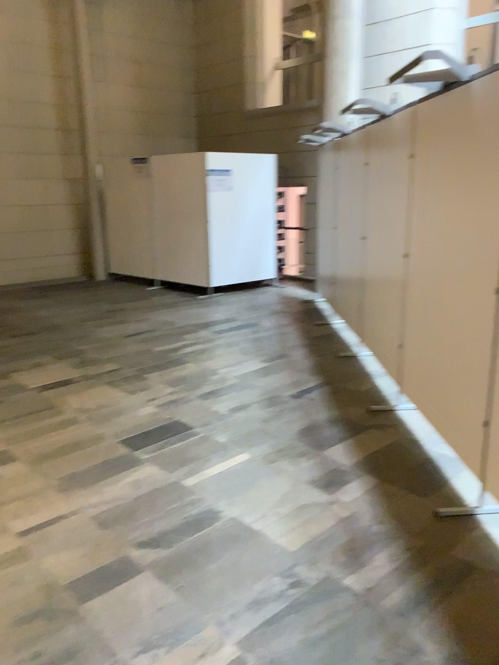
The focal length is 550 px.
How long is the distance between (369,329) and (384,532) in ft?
7.52

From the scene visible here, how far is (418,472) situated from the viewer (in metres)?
2.94

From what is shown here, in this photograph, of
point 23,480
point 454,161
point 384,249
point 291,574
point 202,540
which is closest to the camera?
point 291,574

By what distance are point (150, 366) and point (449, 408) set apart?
2.63 meters

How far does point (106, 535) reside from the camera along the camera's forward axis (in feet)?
8.02

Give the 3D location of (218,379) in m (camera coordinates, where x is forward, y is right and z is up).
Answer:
(4.40, -0.26, -0.39)

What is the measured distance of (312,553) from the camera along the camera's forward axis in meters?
2.32

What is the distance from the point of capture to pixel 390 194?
3.69m

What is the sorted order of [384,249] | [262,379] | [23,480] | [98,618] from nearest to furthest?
[98,618], [23,480], [384,249], [262,379]

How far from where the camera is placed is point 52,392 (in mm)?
4145

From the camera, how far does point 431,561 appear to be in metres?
2.26

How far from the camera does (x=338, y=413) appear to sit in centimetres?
375

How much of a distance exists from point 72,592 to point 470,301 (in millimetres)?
2067

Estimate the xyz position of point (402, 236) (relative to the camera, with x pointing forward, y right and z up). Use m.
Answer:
(3.47, 0.96, 0.59)

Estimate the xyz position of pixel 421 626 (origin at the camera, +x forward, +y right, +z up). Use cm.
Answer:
(192, 59, -103)

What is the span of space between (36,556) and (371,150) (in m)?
3.46

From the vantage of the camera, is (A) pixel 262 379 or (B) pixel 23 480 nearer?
(B) pixel 23 480

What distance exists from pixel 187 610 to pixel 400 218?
8.44 feet

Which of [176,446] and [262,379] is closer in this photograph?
[176,446]

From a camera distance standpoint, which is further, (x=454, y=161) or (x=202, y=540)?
(x=454, y=161)

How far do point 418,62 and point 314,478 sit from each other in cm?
202

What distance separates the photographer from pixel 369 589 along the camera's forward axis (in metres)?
2.10

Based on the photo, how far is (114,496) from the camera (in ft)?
9.04
